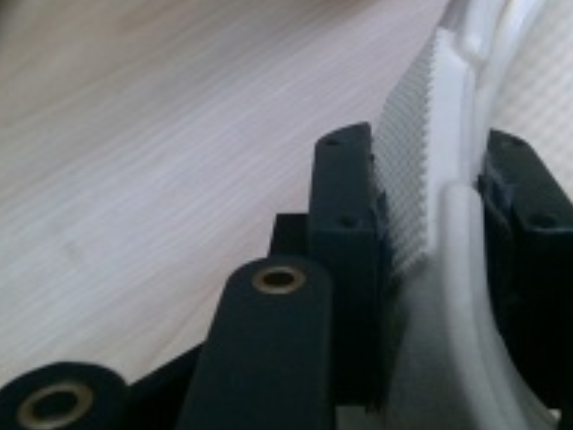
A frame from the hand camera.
estimated 3D distance, the spot at pixel (197, 167) to the spot at pixel (271, 149) (m) = 0.026
the spot at pixel (420, 416)-the spot at pixel (167, 194) closer to camera = spot at pixel (420, 416)
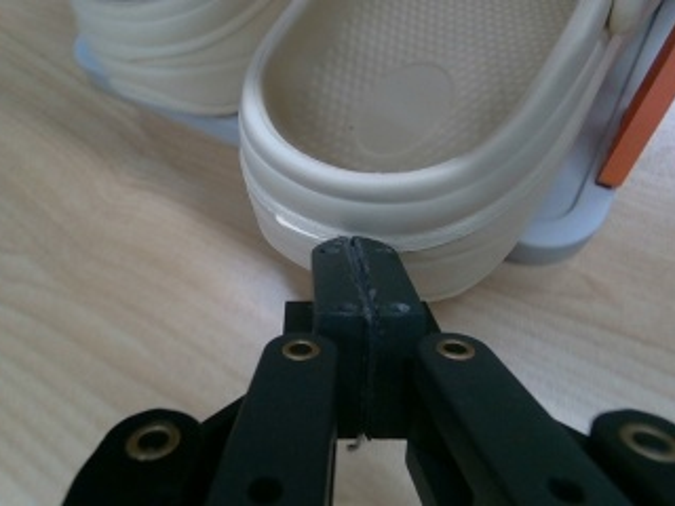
estimated 3D distance, the spot at pixel (574, 378) to the spot at pixel (555, 258) (m) = 0.038
the spot at pixel (576, 327)-the spot at pixel (121, 213) closer to camera = spot at pixel (576, 327)
